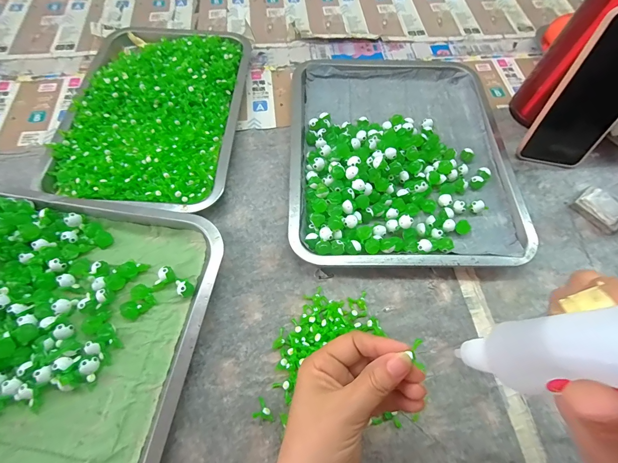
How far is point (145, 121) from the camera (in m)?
0.385
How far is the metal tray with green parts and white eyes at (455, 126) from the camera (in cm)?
38.5
